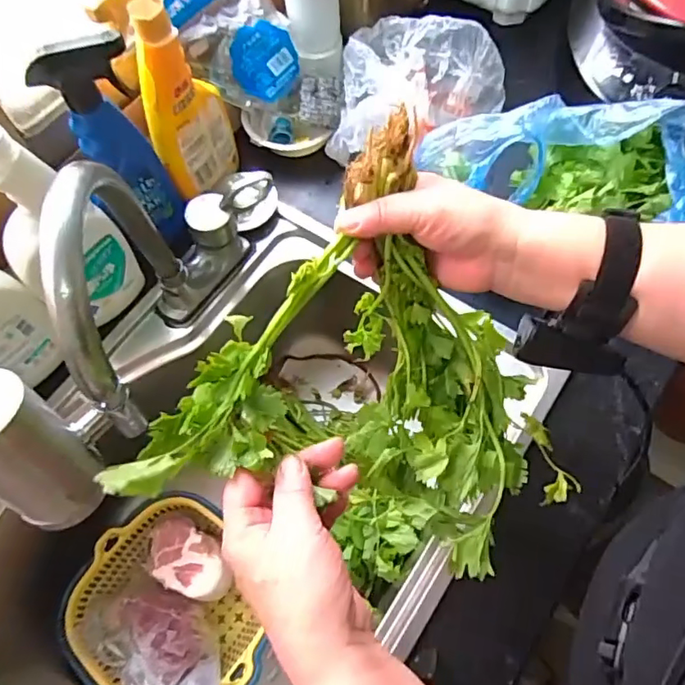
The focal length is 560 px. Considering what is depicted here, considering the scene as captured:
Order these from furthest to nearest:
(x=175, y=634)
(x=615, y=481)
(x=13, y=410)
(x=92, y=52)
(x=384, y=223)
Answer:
(x=175, y=634) → (x=615, y=481) → (x=92, y=52) → (x=384, y=223) → (x=13, y=410)

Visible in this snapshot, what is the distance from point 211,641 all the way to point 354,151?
0.568m

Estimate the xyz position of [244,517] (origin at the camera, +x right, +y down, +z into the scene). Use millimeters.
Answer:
(-55, 98, 312)

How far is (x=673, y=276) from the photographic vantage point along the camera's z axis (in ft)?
1.093

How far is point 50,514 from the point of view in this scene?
35.2cm

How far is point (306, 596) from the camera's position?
0.277m

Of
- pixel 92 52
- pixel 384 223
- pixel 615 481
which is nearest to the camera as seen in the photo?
pixel 384 223

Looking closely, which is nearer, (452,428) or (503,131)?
(452,428)

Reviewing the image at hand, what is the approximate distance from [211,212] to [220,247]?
3.7cm

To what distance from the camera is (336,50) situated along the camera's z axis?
0.697 m

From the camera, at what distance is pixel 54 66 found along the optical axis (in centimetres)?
45.3

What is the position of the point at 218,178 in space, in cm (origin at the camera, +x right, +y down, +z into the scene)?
(-14.7, -19.5, 66.1)

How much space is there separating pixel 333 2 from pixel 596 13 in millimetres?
326

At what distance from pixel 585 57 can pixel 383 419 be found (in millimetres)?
594

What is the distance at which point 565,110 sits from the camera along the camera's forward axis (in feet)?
1.876

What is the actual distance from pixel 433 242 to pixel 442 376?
11.3 cm

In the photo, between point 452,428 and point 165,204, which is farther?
point 165,204

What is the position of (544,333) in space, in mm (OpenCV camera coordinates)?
(140, -7, 387)

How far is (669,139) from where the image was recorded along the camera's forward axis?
558 millimetres

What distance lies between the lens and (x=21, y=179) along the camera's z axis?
0.446 metres

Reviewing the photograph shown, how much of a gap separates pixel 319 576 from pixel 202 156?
0.494 meters

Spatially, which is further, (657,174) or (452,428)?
(657,174)

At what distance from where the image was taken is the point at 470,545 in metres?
0.357
